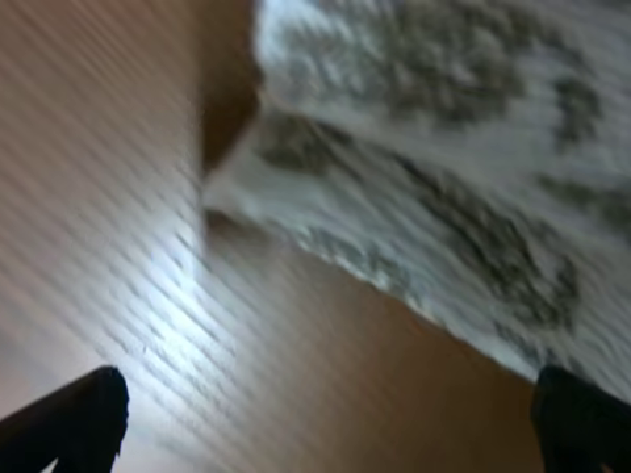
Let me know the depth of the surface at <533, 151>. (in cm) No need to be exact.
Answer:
About 13 cm.
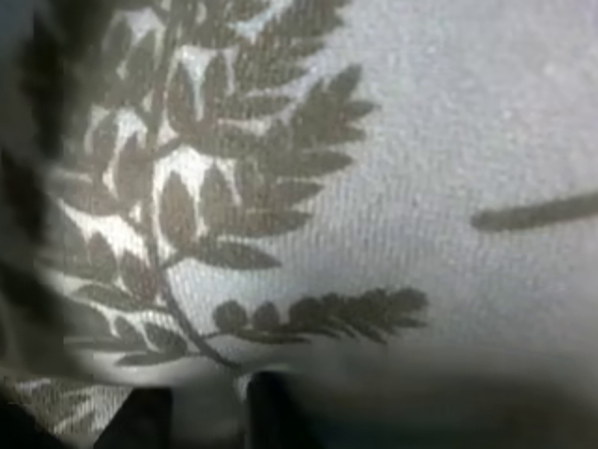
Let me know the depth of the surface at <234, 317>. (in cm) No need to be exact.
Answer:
About 9 cm.
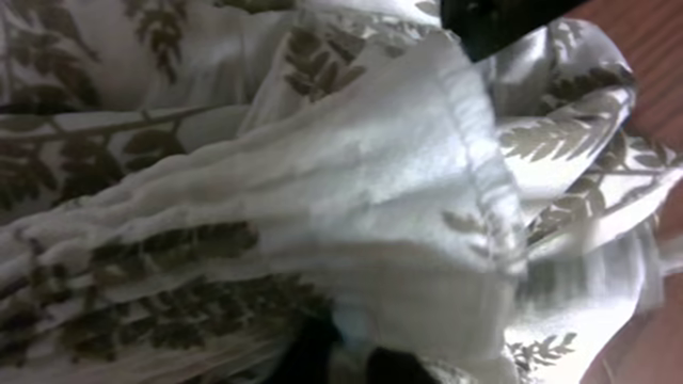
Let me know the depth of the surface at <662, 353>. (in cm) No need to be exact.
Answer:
About 12 cm.
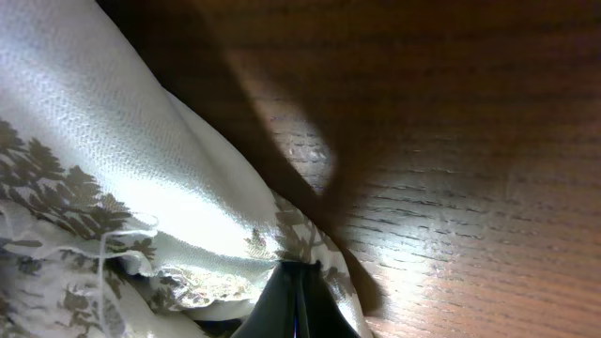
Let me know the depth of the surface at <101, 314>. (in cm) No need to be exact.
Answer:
About 11 cm.
